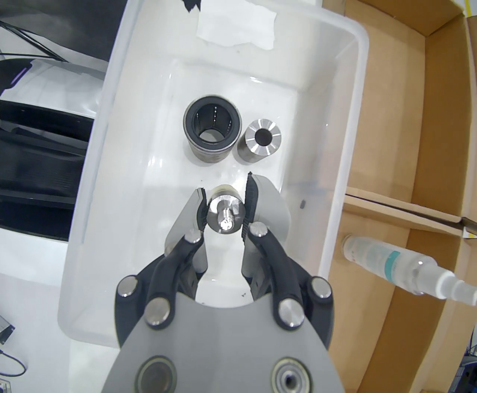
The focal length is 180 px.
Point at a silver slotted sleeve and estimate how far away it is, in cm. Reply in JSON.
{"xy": [260, 140], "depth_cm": 18.9}
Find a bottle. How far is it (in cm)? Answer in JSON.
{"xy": [391, 264], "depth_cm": 17.2}
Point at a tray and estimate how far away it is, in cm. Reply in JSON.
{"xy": [350, 122], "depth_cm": 14.2}
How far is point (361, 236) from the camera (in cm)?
23.2
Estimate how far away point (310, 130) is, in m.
0.202
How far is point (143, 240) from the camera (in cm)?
21.6
